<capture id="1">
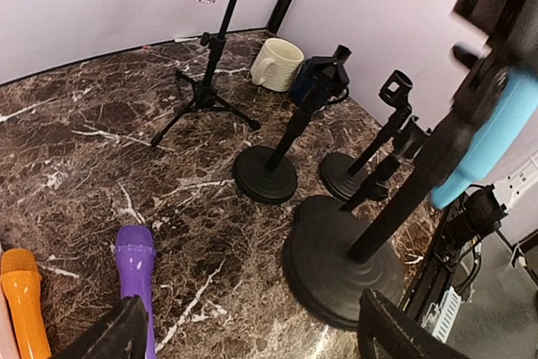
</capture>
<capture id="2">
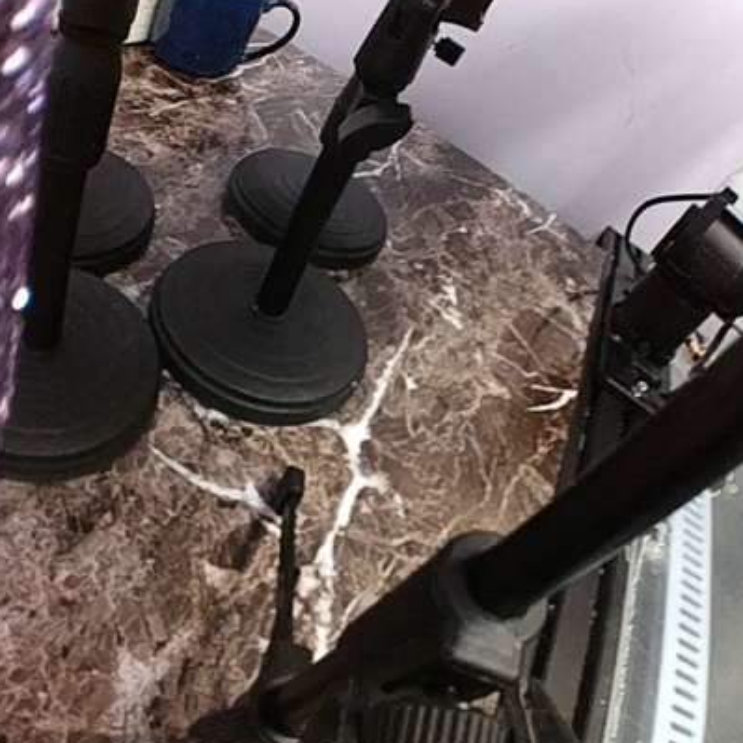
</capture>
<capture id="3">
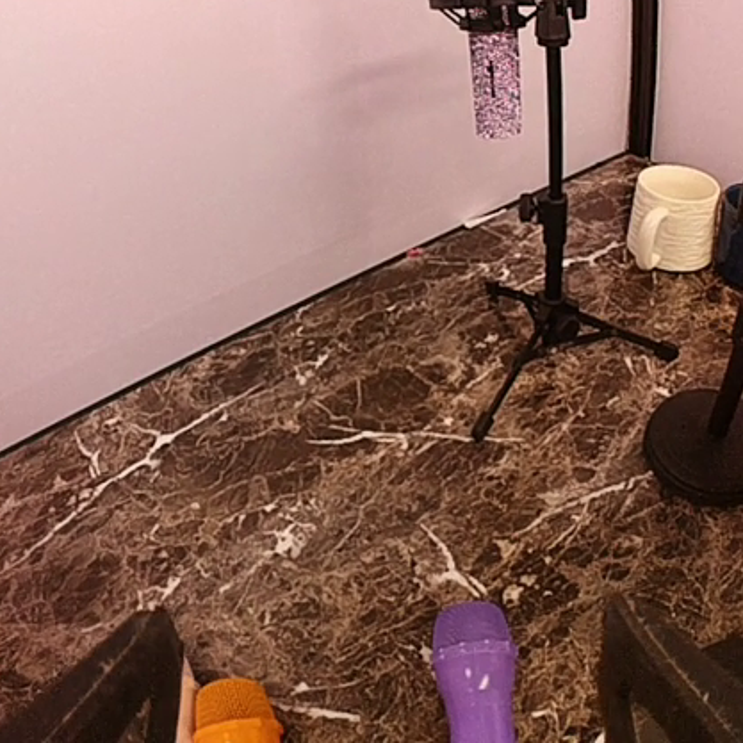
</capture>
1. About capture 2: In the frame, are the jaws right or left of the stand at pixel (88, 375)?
right
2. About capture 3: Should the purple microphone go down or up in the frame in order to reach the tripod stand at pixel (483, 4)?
up
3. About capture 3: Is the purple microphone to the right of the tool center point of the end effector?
yes
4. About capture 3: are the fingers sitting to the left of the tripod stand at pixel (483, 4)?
yes
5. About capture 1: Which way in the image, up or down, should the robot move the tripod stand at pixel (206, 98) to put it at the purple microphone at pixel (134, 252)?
down
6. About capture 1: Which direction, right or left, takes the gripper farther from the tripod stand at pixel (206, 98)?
right
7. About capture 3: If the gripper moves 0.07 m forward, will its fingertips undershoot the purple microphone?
yes
